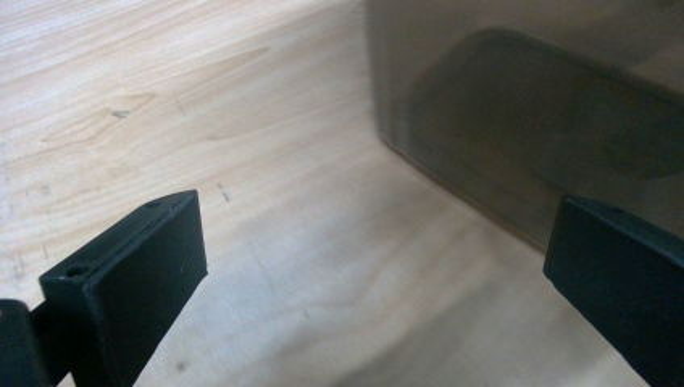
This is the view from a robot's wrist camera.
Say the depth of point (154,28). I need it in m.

0.238 metres

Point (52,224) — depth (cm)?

16.0 centimetres

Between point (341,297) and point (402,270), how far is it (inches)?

1.1 inches

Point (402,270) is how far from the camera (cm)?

14.0 centimetres

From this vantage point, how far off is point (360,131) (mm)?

179 millimetres

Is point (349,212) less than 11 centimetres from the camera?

No

